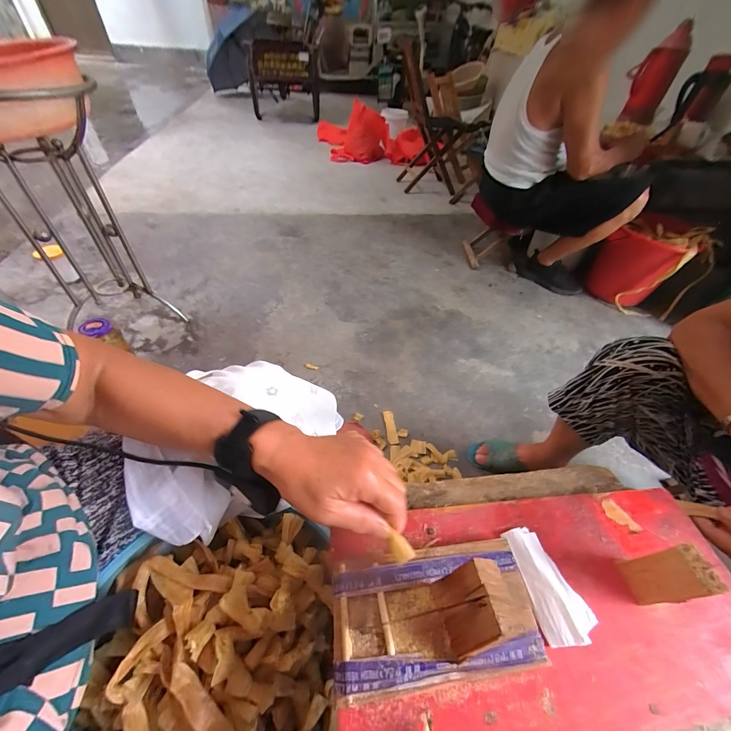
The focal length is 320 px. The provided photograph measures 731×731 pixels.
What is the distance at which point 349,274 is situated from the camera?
1453 mm

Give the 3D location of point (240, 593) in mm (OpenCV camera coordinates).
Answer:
(-127, 233, 322)

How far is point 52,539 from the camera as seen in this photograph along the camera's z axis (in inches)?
11.07

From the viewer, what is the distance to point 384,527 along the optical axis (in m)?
0.267

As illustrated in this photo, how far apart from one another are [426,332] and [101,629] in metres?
1.075

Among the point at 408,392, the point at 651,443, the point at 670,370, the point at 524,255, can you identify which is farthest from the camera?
the point at 524,255

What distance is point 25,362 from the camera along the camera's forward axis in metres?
0.227

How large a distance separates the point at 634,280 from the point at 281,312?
1.414 meters

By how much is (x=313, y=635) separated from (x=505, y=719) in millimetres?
200

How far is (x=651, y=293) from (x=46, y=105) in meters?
2.045

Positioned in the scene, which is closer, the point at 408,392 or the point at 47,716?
the point at 47,716

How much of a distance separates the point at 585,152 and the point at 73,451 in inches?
59.96

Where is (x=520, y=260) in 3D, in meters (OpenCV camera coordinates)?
(0.713, -0.482, 1.448)

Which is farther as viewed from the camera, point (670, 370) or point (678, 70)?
point (678, 70)

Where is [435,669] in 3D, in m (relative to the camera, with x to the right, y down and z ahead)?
(0.051, 0.219, 0.228)

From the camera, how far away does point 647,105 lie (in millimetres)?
1702

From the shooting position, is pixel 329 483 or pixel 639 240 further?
pixel 639 240

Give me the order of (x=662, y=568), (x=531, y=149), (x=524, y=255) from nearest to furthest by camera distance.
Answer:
(x=662, y=568)
(x=531, y=149)
(x=524, y=255)

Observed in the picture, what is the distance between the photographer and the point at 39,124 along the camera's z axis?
0.767 metres

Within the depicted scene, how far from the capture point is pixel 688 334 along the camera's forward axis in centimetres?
49.5

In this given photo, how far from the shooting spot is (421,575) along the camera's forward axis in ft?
0.869

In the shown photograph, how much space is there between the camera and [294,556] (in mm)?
353

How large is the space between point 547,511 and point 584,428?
1.339 feet
